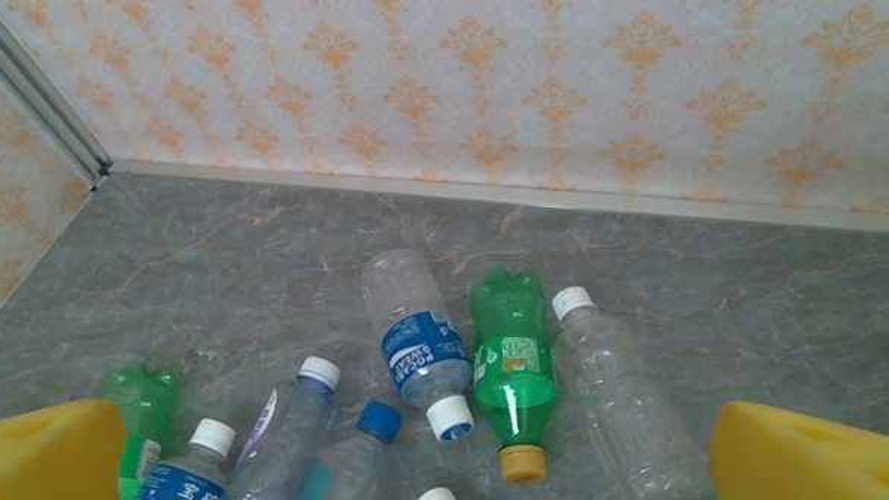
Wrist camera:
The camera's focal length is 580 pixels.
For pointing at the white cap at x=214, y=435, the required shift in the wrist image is down.
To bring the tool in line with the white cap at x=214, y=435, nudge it left.
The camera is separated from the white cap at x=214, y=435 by 44.9 cm.
